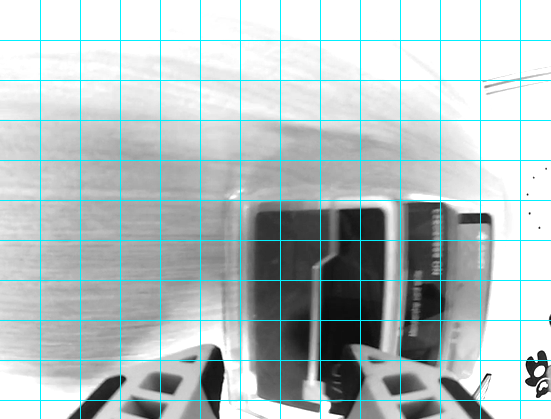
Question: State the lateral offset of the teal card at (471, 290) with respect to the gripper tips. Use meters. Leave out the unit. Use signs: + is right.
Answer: 0.096

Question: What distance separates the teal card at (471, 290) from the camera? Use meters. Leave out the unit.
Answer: 0.116

